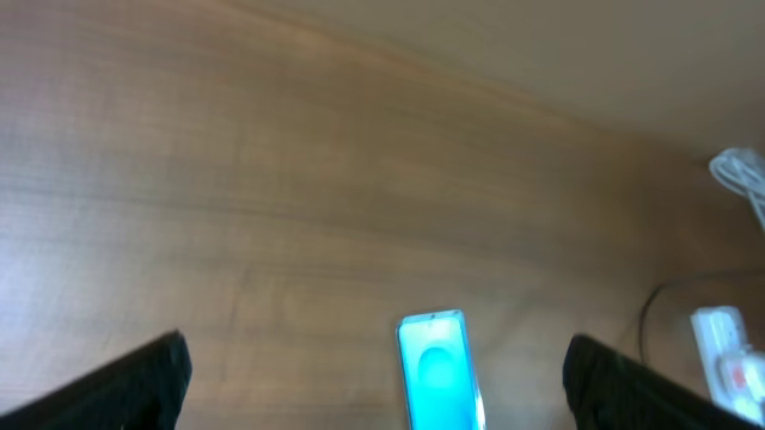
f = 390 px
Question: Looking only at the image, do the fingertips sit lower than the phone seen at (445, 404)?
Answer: no

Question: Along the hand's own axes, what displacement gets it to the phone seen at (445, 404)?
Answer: right: 2.2 in, down: 9.0 in, forward: 6.4 in

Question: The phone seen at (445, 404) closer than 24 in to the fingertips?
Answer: yes

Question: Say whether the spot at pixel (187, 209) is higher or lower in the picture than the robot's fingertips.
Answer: higher

